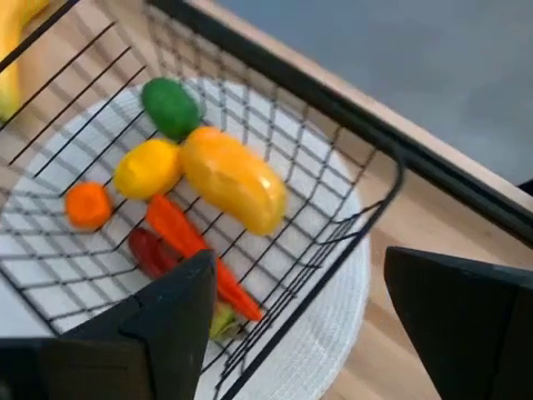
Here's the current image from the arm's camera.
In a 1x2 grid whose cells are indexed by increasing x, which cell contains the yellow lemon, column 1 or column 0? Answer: column 0
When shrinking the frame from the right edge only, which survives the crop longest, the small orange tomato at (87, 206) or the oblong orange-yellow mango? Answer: the small orange tomato
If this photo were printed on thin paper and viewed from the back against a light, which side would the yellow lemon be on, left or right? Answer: right
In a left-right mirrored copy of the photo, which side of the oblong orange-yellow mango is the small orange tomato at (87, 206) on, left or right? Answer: right
